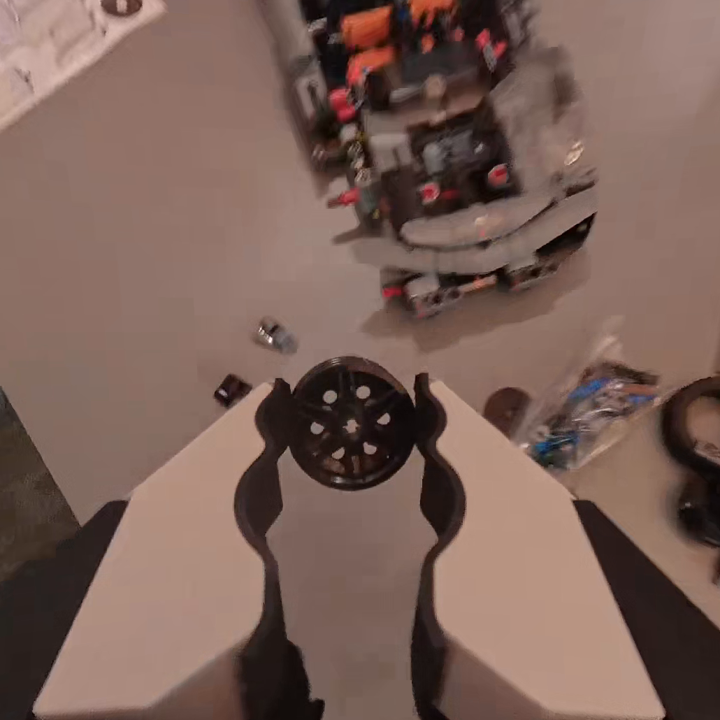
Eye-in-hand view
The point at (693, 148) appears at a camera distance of 31.1 cm.
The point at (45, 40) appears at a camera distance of 35.5 cm.
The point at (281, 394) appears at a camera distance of 12.3 cm.
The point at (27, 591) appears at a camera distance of 7.1 cm.
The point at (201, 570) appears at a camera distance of 7.6 cm.
